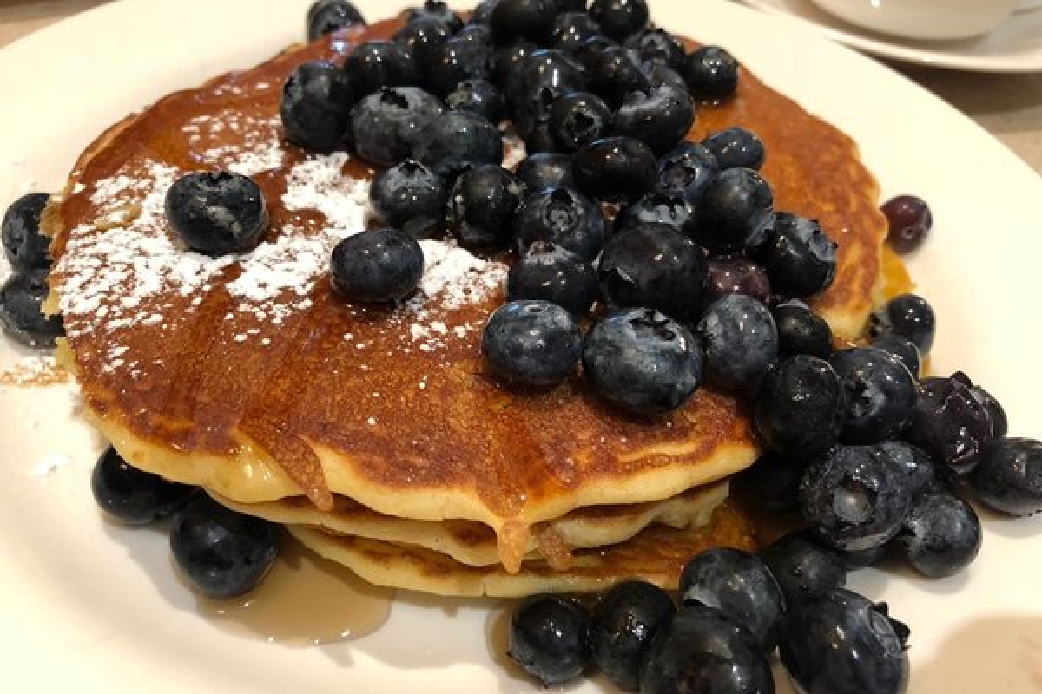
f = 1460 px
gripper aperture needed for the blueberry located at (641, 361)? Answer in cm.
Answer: 1.9 cm
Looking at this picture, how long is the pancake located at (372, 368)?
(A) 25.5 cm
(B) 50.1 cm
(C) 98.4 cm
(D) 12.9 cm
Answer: (D)
